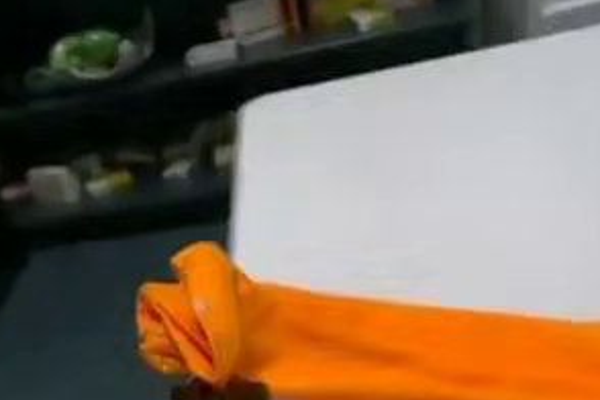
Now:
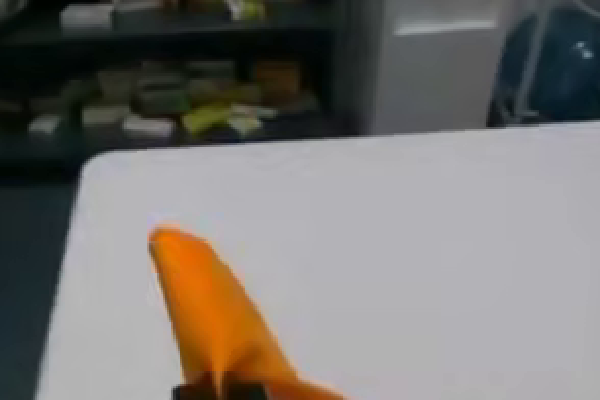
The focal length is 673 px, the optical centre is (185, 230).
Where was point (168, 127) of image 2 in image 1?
hidden
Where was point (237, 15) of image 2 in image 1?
[365, 25]
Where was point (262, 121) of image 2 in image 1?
hidden
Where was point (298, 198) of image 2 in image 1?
[494, 99]
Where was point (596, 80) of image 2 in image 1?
out of view
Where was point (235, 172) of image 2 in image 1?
[411, 90]
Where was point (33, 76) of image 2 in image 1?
[164, 124]
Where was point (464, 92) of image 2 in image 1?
out of view
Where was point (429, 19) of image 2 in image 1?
out of view
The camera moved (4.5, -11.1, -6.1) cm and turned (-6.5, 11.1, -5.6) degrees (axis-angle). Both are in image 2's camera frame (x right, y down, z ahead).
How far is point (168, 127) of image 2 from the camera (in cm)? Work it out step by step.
In image 1: hidden, so can't triangulate
Estimated depth ≈ 189.5 cm
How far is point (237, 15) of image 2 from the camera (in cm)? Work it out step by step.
In image 1: (365, 25)
Lens distortion: small
Corrected for the turn = (365, 25) rotated by (6.5, -11.1, 5.6) degrees = (258, -40)
Parallax in y = -40 − 15 = -55 px
Pixels from centre = -40 − 230 = -270 px
Depth = (focal length × move down − pixels from centre × move ahead) ÷ parallax = (673 × (-11.1) − (-270) × (-6.1)) ÷ (-55) = (-7470.3 − 1647) ÷ (-55) = -9117.3 ÷ (-55) = 165.8 cm
